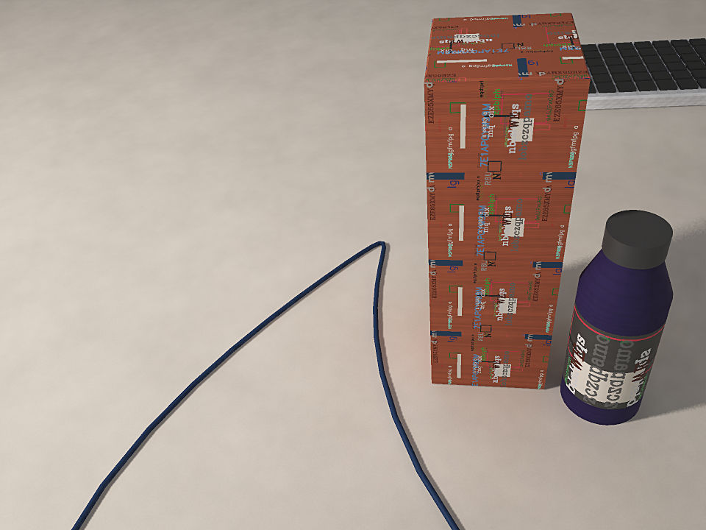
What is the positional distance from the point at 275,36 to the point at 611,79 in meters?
0.439

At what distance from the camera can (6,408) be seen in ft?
1.416

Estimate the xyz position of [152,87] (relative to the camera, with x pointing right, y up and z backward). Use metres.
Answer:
(-0.240, 0.212, -0.790)

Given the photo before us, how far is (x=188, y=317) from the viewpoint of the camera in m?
0.481

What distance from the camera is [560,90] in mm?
276

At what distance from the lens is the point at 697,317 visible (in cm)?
43.5

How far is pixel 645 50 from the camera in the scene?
2.311 ft

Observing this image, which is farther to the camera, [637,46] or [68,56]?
[68,56]

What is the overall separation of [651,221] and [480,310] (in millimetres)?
99

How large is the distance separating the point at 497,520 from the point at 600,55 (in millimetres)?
543

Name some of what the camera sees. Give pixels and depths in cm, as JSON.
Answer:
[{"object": "bottle", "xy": [618, 319], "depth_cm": 32.6}]

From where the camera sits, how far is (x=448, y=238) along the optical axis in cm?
33.6

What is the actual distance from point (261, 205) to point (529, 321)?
292 mm

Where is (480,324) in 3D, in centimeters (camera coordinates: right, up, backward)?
(7.2, -3.3, -37.3)

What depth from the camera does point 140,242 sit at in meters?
0.556

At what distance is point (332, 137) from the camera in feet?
2.166

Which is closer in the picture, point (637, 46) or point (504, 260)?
point (504, 260)

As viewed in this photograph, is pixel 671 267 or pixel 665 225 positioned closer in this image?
pixel 665 225
